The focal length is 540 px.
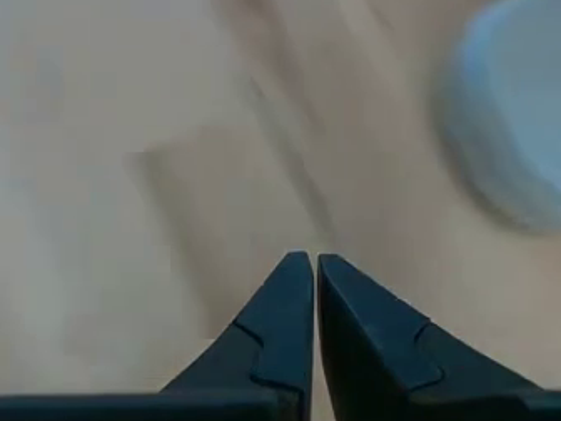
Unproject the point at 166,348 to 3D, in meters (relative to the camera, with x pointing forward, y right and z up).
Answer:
(0.154, -0.032, -0.039)

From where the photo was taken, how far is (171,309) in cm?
15.7

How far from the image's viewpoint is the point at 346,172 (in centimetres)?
17.4

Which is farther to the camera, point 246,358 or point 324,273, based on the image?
point 324,273

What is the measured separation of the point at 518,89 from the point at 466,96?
0.015 meters

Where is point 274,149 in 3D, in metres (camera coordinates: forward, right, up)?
(0.173, -0.002, 0.020)

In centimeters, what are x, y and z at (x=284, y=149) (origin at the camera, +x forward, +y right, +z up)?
(17.4, 0.1, 2.0)

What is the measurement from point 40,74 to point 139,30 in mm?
35

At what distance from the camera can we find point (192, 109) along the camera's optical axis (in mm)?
173

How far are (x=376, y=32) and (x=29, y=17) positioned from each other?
118 mm

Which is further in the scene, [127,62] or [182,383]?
[127,62]

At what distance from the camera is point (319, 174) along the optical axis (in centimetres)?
17.3

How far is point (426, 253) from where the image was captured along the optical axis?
0.561 ft

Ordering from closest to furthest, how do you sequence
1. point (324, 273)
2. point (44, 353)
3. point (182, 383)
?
point (182, 383)
point (324, 273)
point (44, 353)

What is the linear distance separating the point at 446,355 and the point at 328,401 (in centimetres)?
9.8

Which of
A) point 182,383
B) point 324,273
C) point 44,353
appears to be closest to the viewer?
point 182,383

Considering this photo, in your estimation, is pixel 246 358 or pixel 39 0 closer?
pixel 246 358

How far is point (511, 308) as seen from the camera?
0.170 metres

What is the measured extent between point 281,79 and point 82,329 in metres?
0.099

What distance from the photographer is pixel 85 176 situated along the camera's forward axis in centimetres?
16.4

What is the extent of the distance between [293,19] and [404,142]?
5.8cm

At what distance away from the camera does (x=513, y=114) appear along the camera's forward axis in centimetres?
15.7

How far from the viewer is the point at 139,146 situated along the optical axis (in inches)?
6.62
